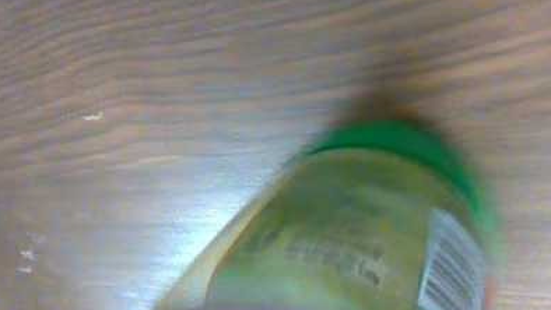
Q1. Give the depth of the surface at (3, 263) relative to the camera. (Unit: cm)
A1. 28.7

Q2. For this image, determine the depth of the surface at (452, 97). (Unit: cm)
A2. 12.4

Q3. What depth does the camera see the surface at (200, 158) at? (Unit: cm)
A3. 17.8

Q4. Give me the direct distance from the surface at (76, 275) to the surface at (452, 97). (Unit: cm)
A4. 21.8

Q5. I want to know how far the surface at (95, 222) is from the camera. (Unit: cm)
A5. 22.6

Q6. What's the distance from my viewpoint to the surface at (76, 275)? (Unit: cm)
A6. 25.2

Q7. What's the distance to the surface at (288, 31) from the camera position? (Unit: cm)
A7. 14.2

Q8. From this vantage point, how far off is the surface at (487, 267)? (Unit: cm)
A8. 13.1

